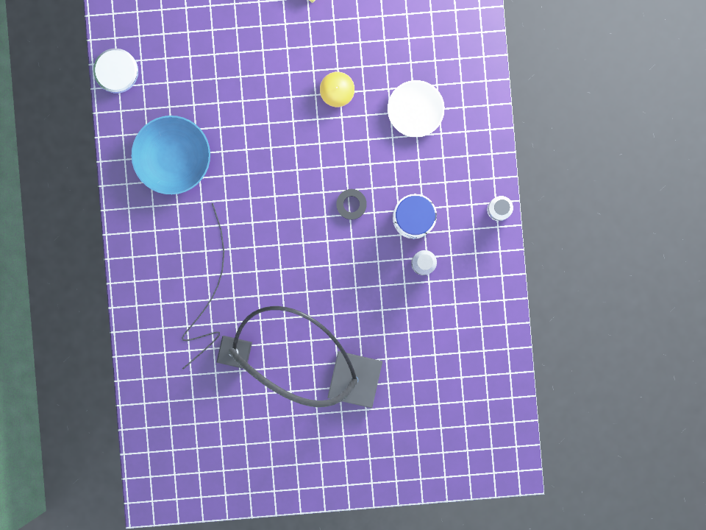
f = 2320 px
How far is it from the bottle at x=423, y=262 over to the jar at x=414, y=216?
0.09 m.

I'd like to know which is nearer the camera: the can at x=115, y=71 or the point at x=608, y=499.
The can at x=115, y=71.

How far is the point at x=301, y=288 from me, looking through this camera?
4.54 m.

what is distance between the can at x=115, y=71 and the point at x=87, y=133
0.79 m.

Could you estimate how far the jar at x=414, y=216 is from the camera?
4.39 m.

Given the point at x=87, y=133 and the point at x=331, y=71, return the one farther from the camera.
The point at x=87, y=133.

How far from the point at x=608, y=499 is the point at x=501, y=76?
1.19 m.

